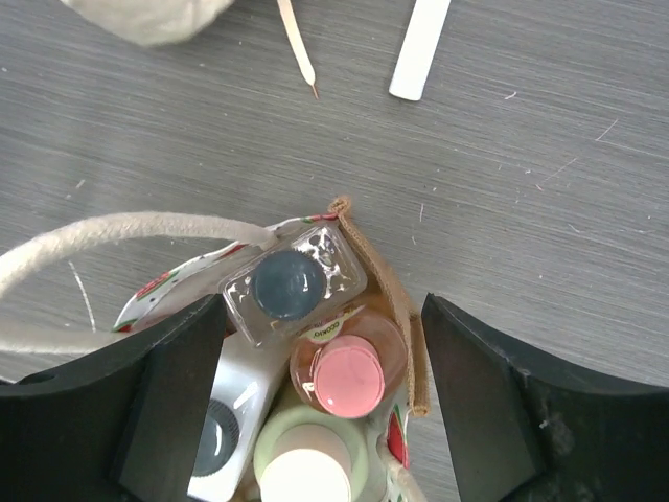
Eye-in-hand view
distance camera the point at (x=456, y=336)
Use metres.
Its depth is about 0.112 m.

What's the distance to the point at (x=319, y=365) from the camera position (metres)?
Close to 0.190 m.

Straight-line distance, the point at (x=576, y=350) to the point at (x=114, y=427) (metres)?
Approximately 0.397 m.

